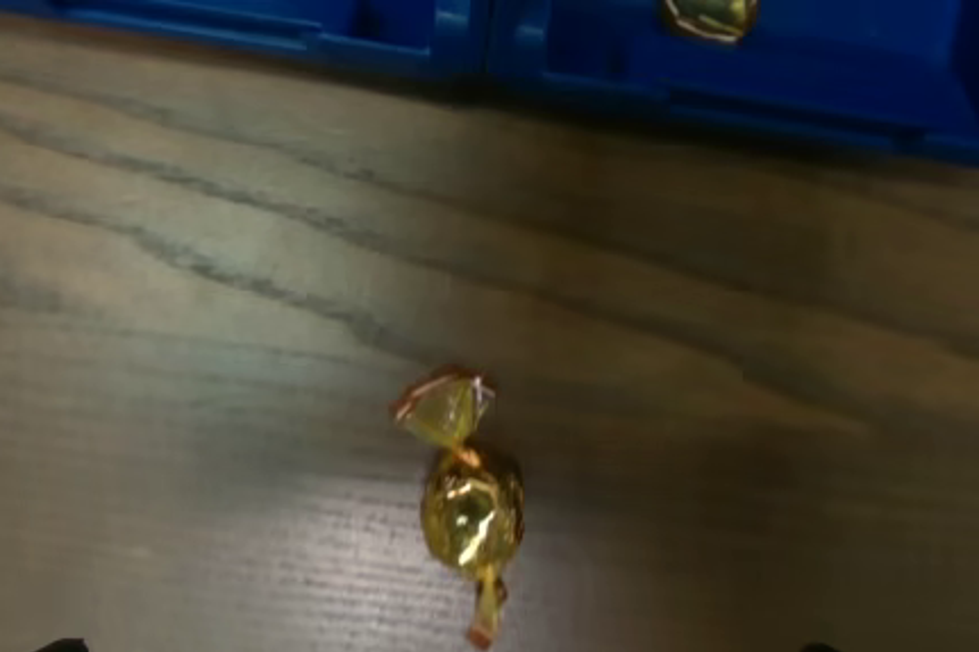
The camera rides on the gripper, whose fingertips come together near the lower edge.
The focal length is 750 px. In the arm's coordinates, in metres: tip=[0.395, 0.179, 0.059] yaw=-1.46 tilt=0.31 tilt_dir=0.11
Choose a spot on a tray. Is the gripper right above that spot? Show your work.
Tray: pixel (859, 103)
Where the gripper would land: (452, 510)
Error right in the picture ~ 0.068 m
Error up in the picture ~ 0.079 m
Picture right, in the arm's axes = (cos(yaw), sin(yaw)) = (cos(-1.46), sin(-1.46)) = (0.111, -0.994)
Picture up, in the arm's axes = (-sin(yaw), cos(yaw)) = (0.994, 0.111)
Move = error right * picture right + error up * picture up = 0.068 * (0.111, -0.994) + 0.079 * (0.994, 0.111) = (0.086, -0.059) m
Target = tip + move = (0.395, 0.179) + (0.086, -0.059) = (0.481, 0.120) m
Distance to move = sqrt(0.086**2 + (-0.059)**2) = 0.104 m
Lined up (within 0.02 m)? 0.104 >= 0.02, so no
